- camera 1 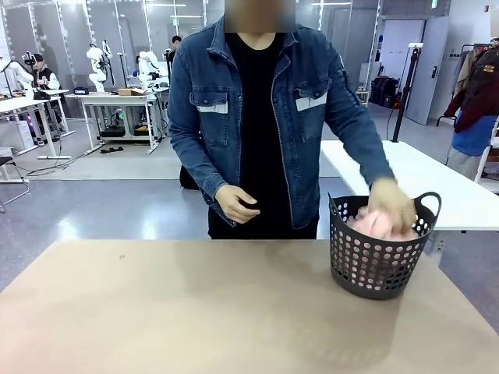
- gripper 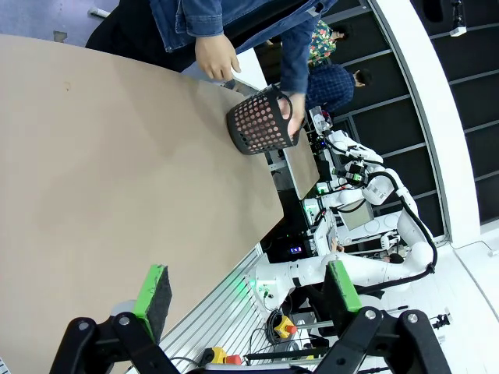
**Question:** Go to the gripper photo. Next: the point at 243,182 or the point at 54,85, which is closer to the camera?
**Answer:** the point at 54,85

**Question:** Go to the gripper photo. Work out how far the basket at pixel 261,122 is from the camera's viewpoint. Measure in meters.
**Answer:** 0.923 meters

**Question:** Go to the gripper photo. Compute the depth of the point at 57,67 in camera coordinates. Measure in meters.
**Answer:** 0.394 meters

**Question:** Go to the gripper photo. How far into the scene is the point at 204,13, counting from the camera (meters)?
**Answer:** 0.538 meters

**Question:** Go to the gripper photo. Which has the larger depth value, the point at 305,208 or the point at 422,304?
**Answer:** the point at 422,304

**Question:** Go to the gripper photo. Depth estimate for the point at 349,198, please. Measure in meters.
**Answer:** 2.058 meters

